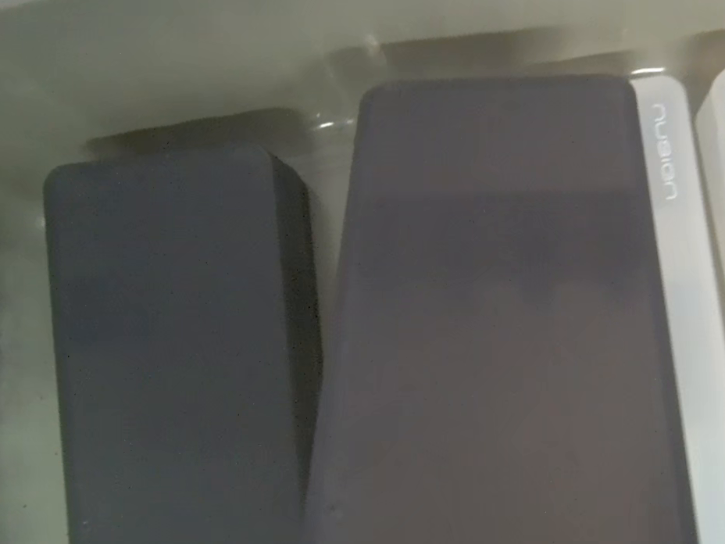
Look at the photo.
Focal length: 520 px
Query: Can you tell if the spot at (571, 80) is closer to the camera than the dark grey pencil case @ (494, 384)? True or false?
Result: false
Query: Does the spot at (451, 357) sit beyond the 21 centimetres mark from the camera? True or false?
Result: false
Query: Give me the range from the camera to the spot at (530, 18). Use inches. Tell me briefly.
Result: In camera coordinates, the spot at (530, 18) has a depth of 5.7 inches.
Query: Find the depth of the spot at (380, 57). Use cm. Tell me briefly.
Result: The distance from the camera to the spot at (380, 57) is 15.8 centimetres.
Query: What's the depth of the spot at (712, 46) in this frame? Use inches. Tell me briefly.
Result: From the lens, the spot at (712, 46) is about 5.7 inches away.
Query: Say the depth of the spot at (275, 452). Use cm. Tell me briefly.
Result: The spot at (275, 452) appears at a camera distance of 15.3 centimetres.
